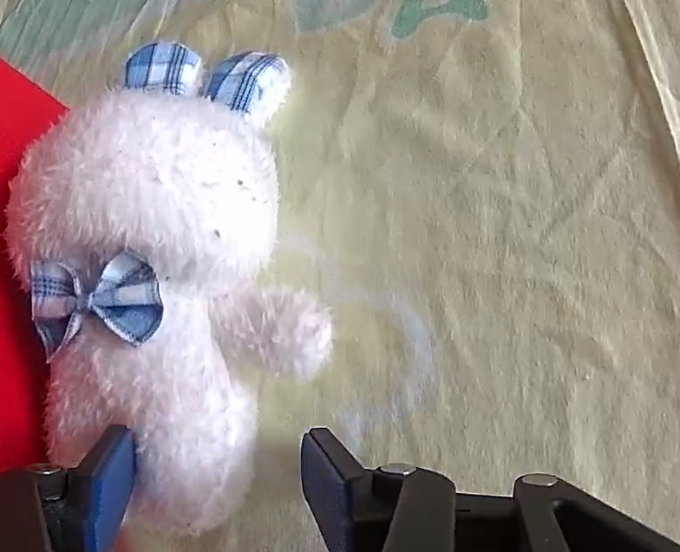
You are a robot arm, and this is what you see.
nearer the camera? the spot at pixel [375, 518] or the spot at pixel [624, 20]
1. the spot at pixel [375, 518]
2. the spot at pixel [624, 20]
1
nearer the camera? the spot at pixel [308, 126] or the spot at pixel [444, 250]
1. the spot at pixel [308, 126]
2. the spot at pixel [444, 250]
2
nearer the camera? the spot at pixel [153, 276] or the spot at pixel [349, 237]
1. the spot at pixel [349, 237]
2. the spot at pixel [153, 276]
2
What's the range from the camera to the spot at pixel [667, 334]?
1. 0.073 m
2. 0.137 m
2
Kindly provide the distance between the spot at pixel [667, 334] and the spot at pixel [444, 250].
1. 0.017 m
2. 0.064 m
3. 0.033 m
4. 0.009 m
2
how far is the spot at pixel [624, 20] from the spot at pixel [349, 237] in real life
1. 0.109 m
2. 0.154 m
1
